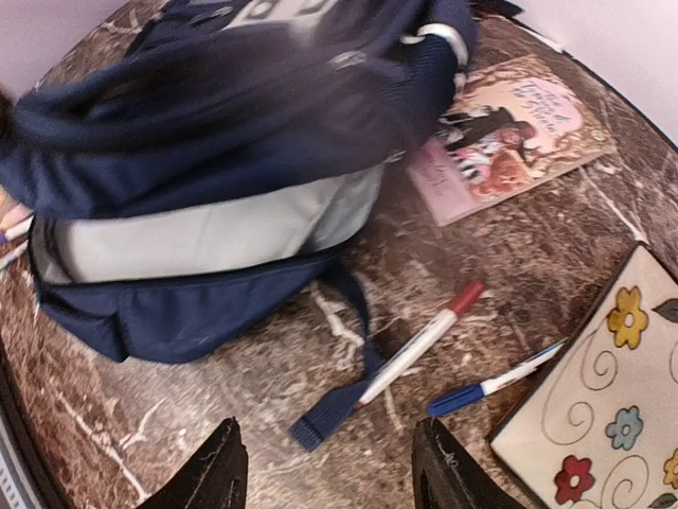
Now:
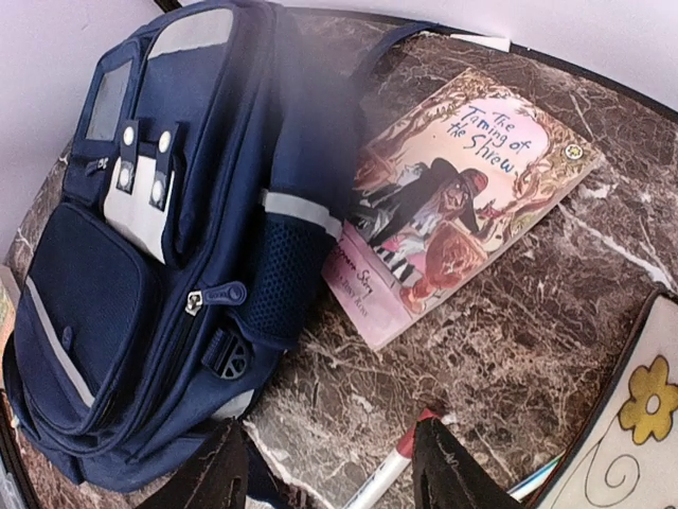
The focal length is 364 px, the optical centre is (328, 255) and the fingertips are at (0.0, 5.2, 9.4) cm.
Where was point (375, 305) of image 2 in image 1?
[447, 190]
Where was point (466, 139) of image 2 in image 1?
[524, 101]
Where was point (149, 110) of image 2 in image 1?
out of view
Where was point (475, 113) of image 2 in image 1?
[532, 87]
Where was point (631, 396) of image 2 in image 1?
[617, 306]
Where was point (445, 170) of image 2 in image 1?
[506, 116]
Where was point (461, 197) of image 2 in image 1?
[517, 137]
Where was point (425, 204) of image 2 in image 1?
[489, 133]
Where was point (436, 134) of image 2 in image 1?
[503, 90]
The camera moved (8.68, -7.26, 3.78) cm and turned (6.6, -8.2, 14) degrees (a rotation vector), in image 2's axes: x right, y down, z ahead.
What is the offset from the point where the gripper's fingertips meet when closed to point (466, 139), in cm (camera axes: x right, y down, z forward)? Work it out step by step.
Same point in image 1: (524, 101)
Lens distortion: too large to triangulate
Depth ≈ 23.4 cm
Right of the camera ≈ 9.7 cm
Down from the camera ≈ -8.1 cm
From the fingertips = (right, down, depth) - fingertips = (9.7, -8.1, 23.4) - (0.0, 5.2, 9.4) = (9.7, -13.3, 14.0) cm
Between the fingers? no
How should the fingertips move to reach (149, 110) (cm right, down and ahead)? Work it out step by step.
Same point in image 1: out of view, so can't triangulate
Depth ≈ 24.9 cm
Right of the camera ≈ -14.2 cm
Down from the camera ≈ -11.4 cm
From the fingertips = (right, down, depth) - fingertips = (-14.2, -11.4, 24.9) - (0.0, 5.2, 9.4) = (-14.2, -16.6, 15.5) cm
Between the fingers? no
